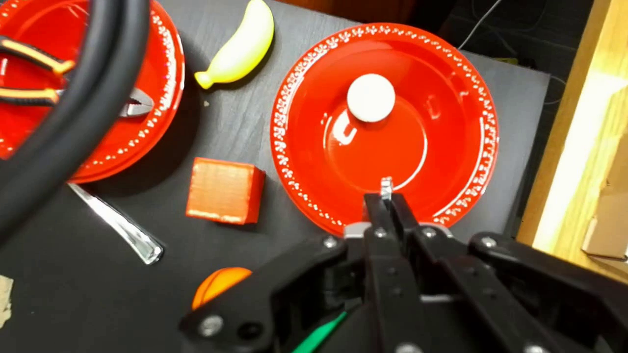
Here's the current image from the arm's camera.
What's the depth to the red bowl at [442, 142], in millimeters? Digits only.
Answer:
314
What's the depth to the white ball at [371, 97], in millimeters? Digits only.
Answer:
312
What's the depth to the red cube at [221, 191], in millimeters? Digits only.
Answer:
282
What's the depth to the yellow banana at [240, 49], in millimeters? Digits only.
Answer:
319
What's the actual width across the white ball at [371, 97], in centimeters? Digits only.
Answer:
4.1
